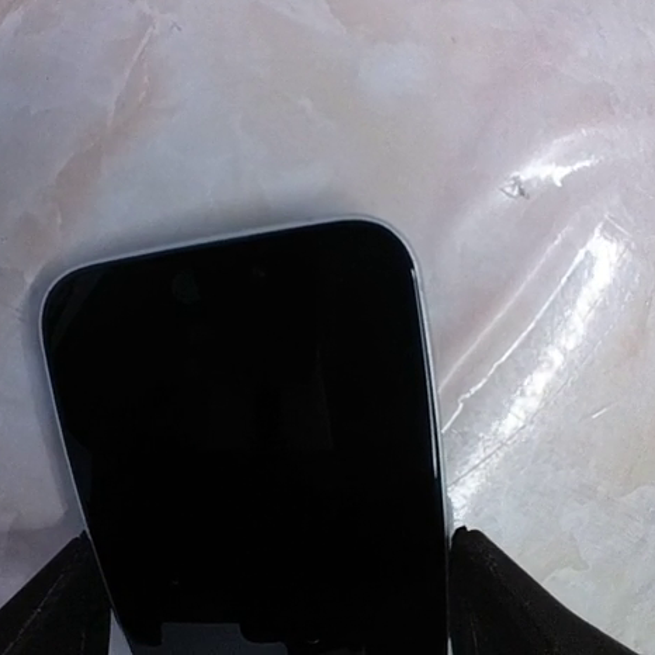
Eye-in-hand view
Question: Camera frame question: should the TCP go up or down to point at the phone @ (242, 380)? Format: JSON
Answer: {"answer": "up"}

